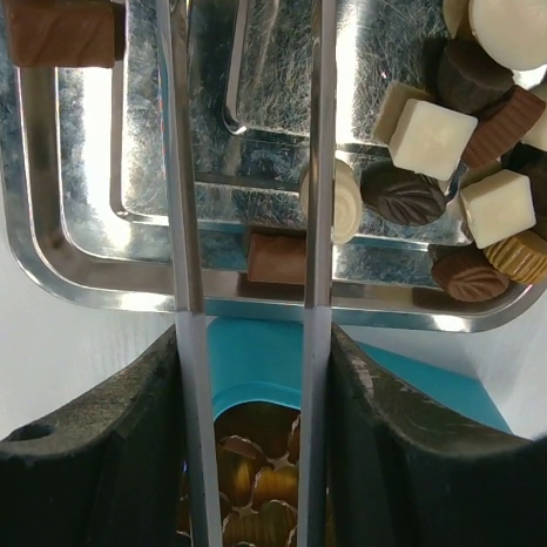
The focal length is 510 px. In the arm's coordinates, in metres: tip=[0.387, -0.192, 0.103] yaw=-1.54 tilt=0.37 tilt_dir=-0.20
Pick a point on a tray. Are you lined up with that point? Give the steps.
Tray: at (79, 115)
Going straight down, the gripper lands at: (237, 208)
Offset right in the image ≈ -0.062 m
Offset up in the image ≈ 0.043 m
Image right, in the arm's axes = (cos(yaw), sin(yaw)) = (cos(-1.54), sin(-1.54)) = (0.031, -1.000)
Image up, in the arm's axes = (-sin(yaw), cos(yaw)) = (1.000, 0.031)
Move = offset right × image right + offset up × image up = -0.062 × (0.031, -1.000) + 0.043 × (1.000, 0.031) = (0.041, 0.063) m
Target = tip + move = (0.387, -0.192) + (0.041, 0.063) = (0.428, -0.129) m
Length of the move = √(0.041² + 0.063²) = 0.075 m
Lined up (within 0.02 m)? 0.075 ≥ 0.02, so no
